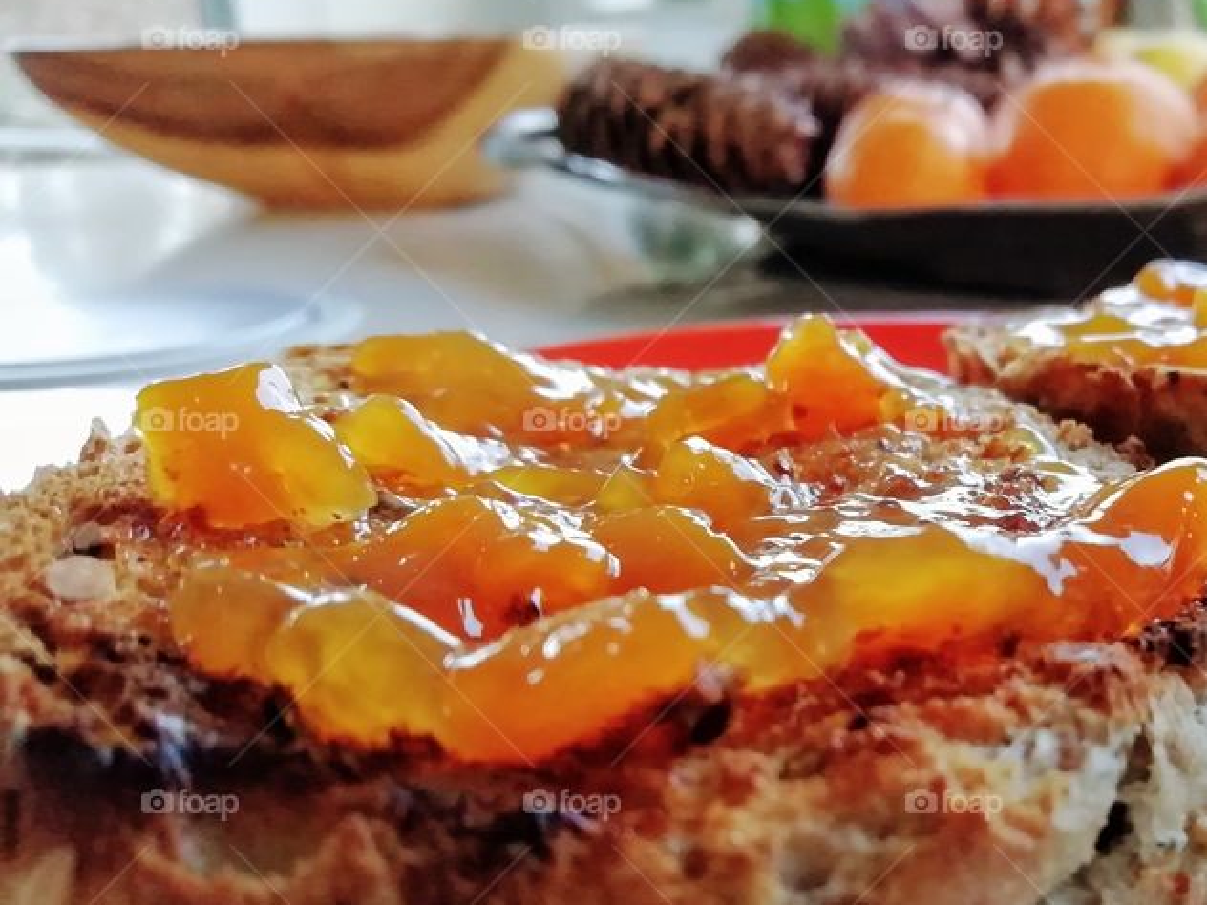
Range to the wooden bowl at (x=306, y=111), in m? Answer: The camera is 0.877 m from the wooden bowl at (x=306, y=111).
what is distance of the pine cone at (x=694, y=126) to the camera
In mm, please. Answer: It's roughly 815 mm from the lens.
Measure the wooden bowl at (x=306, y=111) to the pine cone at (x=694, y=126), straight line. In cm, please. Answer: Roughly 17.2 cm.
